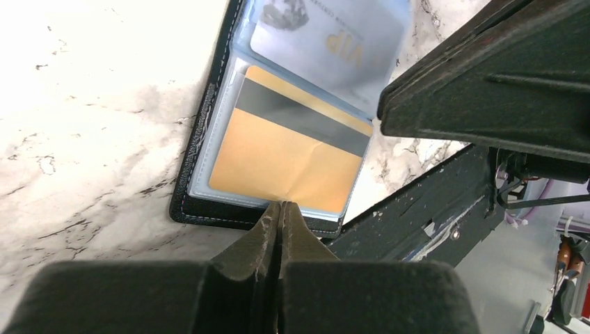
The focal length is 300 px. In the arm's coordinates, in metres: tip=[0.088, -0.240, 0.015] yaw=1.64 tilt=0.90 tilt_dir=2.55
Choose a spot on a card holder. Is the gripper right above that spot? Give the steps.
Card holder: at (279, 139)
Spot straight below the gripper: (274, 204)
Gap right in the image ≈ -0.001 m
Gap up in the image ≈ 0.034 m
Image right, in the arm's axes = (cos(yaw), sin(yaw)) = (cos(1.64), sin(1.64)) = (-0.069, 0.998)
Image up, in the arm's axes = (-sin(yaw), cos(yaw)) = (-0.998, -0.069)
Move = gap right · image right + gap up · image up = -0.001 · (-0.069, 0.998) + 0.034 · (-0.998, -0.069) = (-0.034, -0.003) m
New position = tip + move = (0.088, -0.240) + (-0.034, -0.003) = (0.054, -0.243) m
Length of the move = √((-0.034)² + (-0.003)²) = 0.034 m
Lined up (within 0.02 m)? 0.034 ≥ 0.02, so no
